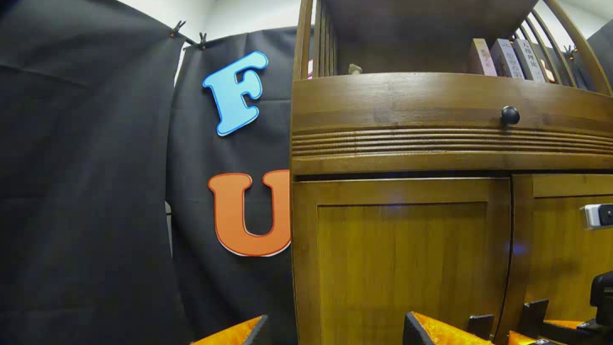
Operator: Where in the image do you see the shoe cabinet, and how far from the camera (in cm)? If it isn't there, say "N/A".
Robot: column 448, row 172, 26.2cm
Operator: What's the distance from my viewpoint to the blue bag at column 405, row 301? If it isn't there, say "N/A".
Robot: N/A
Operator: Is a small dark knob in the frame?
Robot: yes
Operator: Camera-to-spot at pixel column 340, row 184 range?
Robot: Roughly 28.4cm from the viewpoint.
